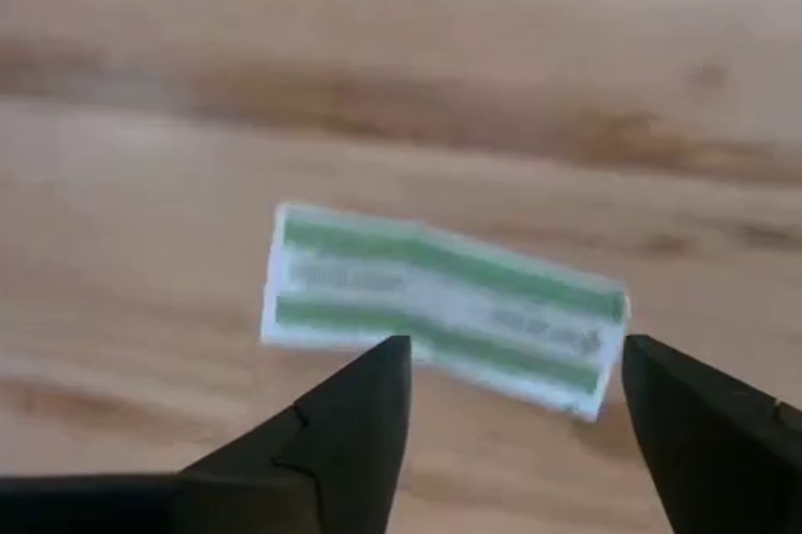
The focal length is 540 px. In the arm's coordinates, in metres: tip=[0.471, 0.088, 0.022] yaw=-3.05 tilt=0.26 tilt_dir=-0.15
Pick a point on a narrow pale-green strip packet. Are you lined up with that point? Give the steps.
Narrow pale-green strip packet: at (439, 303)
Spot straight below the gripper: (545, 306)
Error right in the picture ~ -0.027 m
Error up in the picture ~ -0.002 m
Picture right, in the arm's axes = (cos(yaw), sin(yaw)) = (cos(-3.05), sin(-3.05)) = (-0.996, -0.091)
Picture up, in the arm's axes = (-sin(yaw), cos(yaw)) = (0.091, -0.996)
Move = error right * picture right + error up * picture up = -0.027 * (-0.996, -0.091) + (-0.002) * (0.091, -0.996) = (0.027, 0.004) m
New position = tip + move = (0.471, 0.088) + (0.027, 0.004) = (0.498, 0.092) m
Length of the move = sqrt(0.027**2 + 0.004**2) = 0.027 m
Lined up (within 0.02 m)? 0.027 >= 0.02, so no
